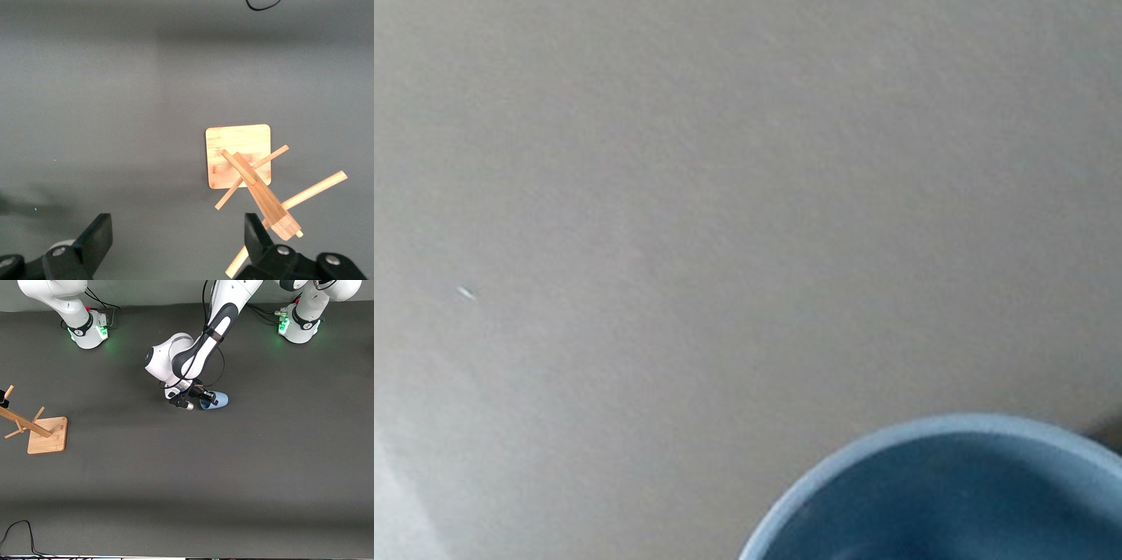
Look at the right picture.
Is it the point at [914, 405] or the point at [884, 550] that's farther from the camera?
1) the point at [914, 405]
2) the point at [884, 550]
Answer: 1
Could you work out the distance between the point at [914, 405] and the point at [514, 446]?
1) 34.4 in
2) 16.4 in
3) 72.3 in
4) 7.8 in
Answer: 4
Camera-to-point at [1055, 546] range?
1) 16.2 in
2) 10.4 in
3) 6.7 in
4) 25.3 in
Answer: 3
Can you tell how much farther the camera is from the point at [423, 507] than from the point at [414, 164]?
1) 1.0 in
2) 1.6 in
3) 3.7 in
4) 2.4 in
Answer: 3
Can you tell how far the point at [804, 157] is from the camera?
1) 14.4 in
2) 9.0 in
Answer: 2
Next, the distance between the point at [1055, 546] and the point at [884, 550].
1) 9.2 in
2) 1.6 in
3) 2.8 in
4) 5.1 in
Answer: 2
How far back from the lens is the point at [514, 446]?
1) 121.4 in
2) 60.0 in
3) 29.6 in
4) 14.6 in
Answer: 4
